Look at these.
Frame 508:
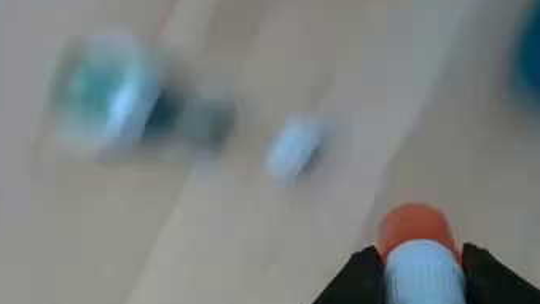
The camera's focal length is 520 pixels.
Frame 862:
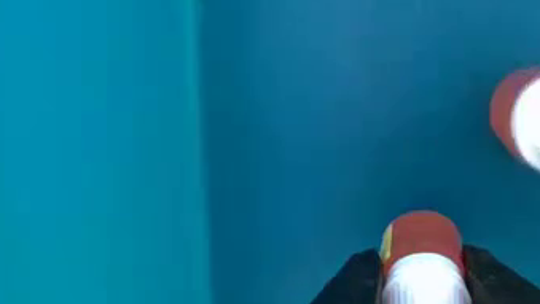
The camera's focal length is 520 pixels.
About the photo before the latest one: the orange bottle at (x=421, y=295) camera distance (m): 0.083
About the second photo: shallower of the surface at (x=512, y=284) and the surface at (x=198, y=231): surface at (x=512, y=284)
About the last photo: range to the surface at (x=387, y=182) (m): 0.128
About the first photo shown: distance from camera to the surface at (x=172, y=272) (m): 0.284
